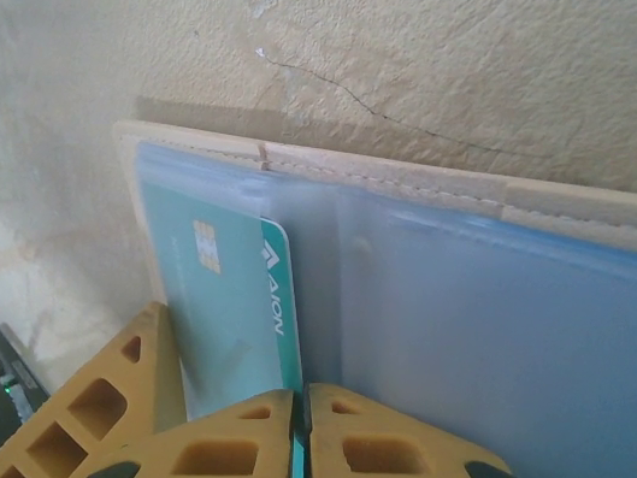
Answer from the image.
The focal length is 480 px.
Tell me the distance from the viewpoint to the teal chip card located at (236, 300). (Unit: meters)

0.106

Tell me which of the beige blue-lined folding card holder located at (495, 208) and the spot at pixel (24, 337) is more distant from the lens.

spot at pixel (24, 337)

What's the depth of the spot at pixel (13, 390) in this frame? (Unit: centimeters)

37.3

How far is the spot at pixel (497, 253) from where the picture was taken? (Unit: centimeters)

6.7

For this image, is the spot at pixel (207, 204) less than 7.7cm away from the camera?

No.

